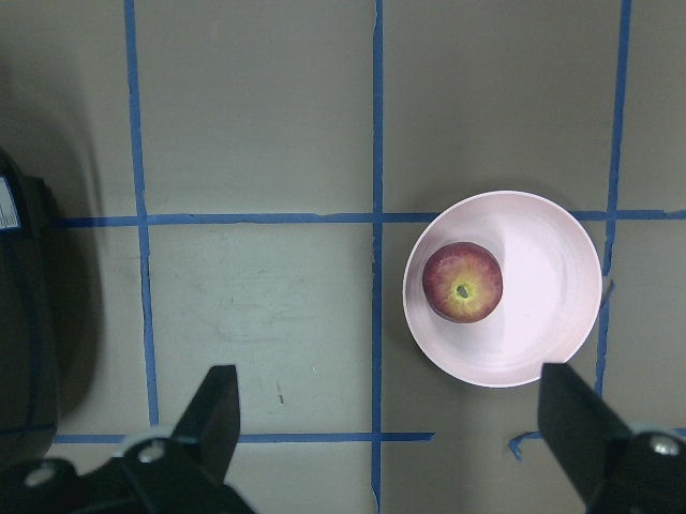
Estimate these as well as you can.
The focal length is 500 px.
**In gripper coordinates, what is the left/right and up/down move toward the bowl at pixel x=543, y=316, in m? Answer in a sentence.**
Move the gripper 0.18 m to the right and 0.10 m down.

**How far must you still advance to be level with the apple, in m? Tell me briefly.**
Approx. 0.28 m.

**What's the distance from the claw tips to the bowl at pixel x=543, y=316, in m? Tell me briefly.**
Approximately 0.41 m.

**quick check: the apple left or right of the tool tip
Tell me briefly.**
Hmm, right.

